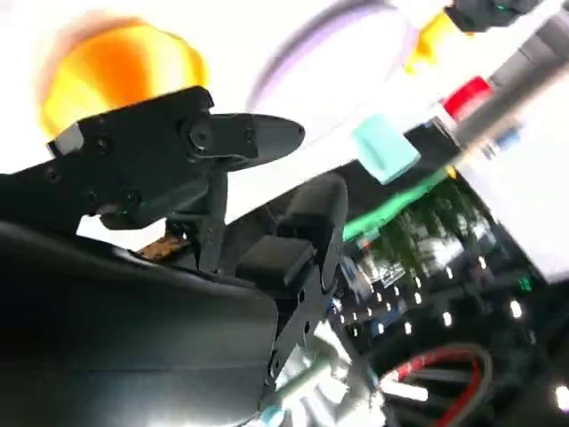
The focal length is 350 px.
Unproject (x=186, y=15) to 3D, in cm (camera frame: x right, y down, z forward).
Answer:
(-5.5, -11.3, 19.3)

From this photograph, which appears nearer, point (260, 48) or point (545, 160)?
point (260, 48)

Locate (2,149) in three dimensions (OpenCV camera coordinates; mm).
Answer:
(-164, -39, 200)

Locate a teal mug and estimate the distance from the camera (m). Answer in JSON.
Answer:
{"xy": [384, 147], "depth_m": 0.540}

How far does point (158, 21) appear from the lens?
7.31 inches

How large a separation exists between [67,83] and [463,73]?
0.671 meters

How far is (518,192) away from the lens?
2.106 meters

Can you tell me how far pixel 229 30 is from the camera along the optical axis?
0.222 metres

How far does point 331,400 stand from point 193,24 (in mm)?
1662

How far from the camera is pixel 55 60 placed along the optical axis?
0.173 m

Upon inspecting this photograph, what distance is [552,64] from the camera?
5.336 feet

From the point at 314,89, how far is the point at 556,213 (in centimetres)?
227.6

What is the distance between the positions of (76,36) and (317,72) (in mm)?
207

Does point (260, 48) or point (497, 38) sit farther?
point (497, 38)

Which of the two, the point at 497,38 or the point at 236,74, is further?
the point at 497,38

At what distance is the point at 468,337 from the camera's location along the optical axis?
3.662 m

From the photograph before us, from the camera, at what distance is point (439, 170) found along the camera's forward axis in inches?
43.74

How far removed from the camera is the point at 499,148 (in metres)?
2.002
